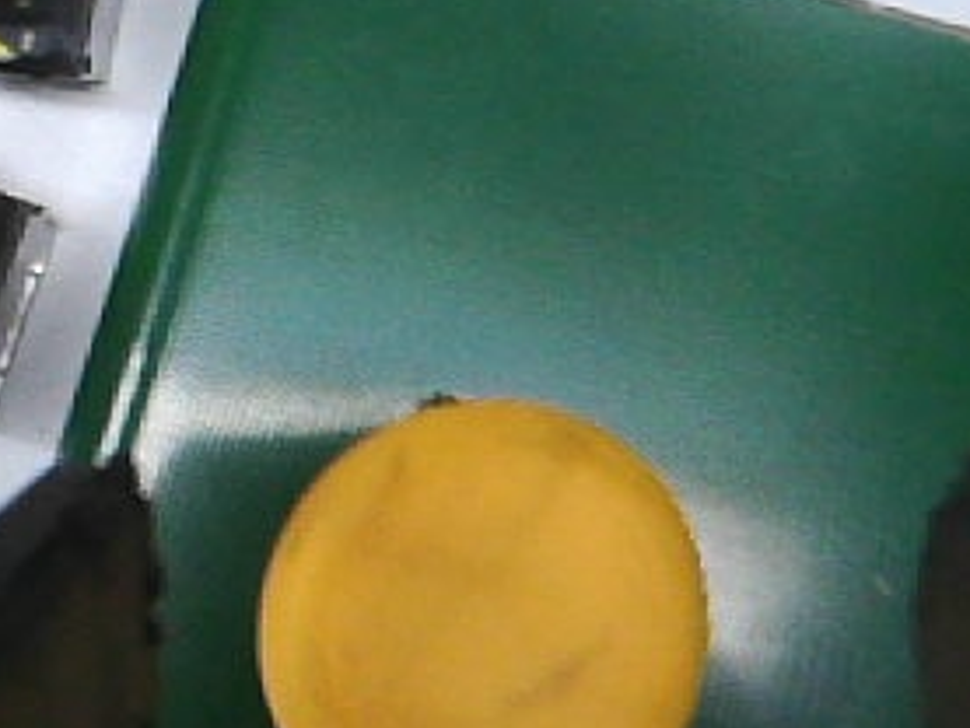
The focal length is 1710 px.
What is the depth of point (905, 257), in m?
0.228
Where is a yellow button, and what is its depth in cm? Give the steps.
Position in the image: (481, 600)
Endpoints: (260, 630), (705, 630)
Size in pixels = 705 - 260 = 445 px
Actual size ≈ 4.0 cm
Distance = focal length × actual size / size in pixels = 1710 × 4.0 / 445 = 15.4 cm
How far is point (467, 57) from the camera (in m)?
0.225
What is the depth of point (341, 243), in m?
0.220
